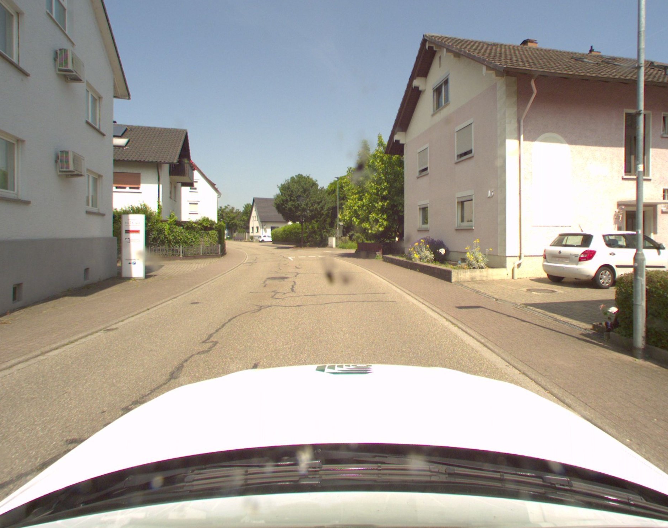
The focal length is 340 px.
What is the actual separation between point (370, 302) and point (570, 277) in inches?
222

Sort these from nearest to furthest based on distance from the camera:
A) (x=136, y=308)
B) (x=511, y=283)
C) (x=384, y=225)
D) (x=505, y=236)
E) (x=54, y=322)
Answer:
(x=54, y=322)
(x=136, y=308)
(x=511, y=283)
(x=505, y=236)
(x=384, y=225)

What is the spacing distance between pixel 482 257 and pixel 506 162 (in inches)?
126

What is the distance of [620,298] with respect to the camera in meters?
4.44

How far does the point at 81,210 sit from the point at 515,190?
13320 millimetres

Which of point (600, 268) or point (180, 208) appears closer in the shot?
point (600, 268)

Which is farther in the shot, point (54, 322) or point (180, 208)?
point (180, 208)

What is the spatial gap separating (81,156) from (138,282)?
4250mm

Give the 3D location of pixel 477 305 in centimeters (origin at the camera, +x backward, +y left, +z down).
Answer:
(-723, -300, 83)

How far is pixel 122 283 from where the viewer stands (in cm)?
1143

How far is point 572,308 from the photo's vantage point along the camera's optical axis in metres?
6.73

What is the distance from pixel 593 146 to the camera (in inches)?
437

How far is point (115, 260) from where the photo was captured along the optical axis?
13195mm

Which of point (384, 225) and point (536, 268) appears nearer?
point (536, 268)

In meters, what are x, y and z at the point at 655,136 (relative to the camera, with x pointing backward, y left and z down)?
(-11.52, -11.27, -4.40)

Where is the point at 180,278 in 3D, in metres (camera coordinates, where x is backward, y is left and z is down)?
(-13.22, 5.76, 0.49)

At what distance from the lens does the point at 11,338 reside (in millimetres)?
5470

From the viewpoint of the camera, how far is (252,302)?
840 centimetres

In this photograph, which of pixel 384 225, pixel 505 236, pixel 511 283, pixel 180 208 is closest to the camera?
pixel 511 283

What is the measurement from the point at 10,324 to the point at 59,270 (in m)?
3.06

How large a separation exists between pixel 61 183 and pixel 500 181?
41.8 feet

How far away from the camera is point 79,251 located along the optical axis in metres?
10.1

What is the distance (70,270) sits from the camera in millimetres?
9538
